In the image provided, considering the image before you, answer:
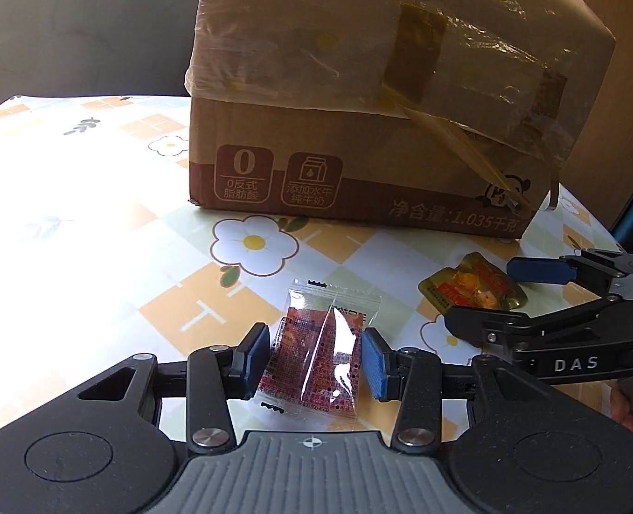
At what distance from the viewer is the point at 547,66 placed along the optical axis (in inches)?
6.69

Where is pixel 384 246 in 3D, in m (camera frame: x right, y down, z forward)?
(0.048, -0.007, 0.248)

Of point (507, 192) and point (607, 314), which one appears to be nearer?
point (607, 314)

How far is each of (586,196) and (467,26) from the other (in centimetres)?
65.8

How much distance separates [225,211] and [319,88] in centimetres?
10.7

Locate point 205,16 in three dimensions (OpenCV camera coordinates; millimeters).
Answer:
(-56, -121, 141)

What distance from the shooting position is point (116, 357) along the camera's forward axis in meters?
0.144

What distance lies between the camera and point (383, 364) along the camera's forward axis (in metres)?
0.107

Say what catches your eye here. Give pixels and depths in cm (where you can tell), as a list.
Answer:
- clear red sachet (320,352)
- taped cardboard box (367,133): 20.4 cm
- tabletop (87,198): 21.9 cm

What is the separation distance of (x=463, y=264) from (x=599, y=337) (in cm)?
13.5

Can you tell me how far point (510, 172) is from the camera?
233 millimetres

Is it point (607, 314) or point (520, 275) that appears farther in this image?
point (520, 275)

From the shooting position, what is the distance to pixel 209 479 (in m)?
0.049

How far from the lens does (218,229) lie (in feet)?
0.734

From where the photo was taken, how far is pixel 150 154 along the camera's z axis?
0.277 metres

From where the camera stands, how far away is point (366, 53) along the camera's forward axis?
0.164 meters

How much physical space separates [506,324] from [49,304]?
25.2 centimetres

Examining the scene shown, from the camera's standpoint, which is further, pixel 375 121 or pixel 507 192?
pixel 507 192
